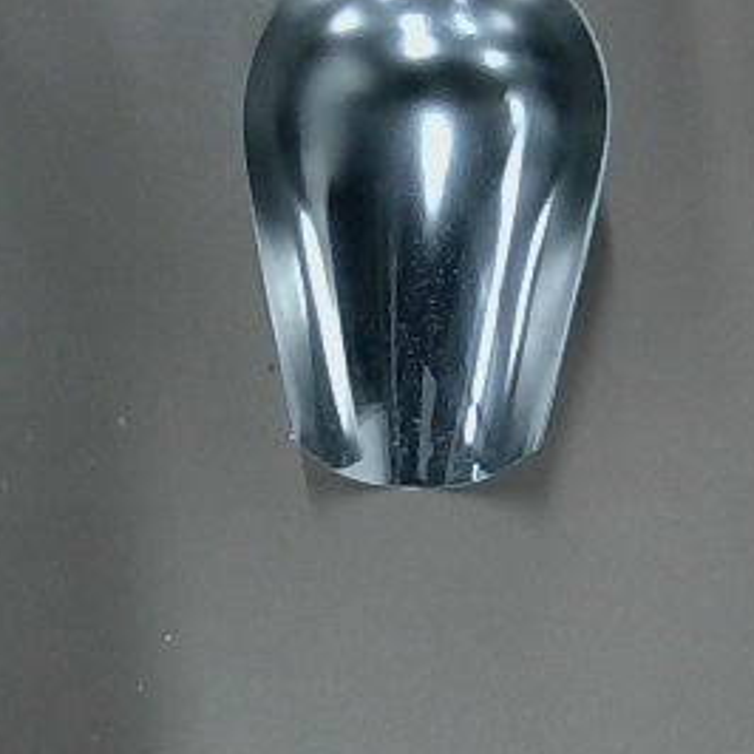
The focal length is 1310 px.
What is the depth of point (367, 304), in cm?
34.8
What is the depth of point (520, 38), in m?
0.336
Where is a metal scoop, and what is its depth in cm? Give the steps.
Location: (432, 310)
Endpoints: (242, 128), (608, 128)
Span in the image = 608 - 242 = 366 px
Physical span ≈ 9.5 cm
Distance from the camera = focal length * physical span / span in the image = 1310 * 9.5 / 366 = 34.0 cm
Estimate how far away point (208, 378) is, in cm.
37.8
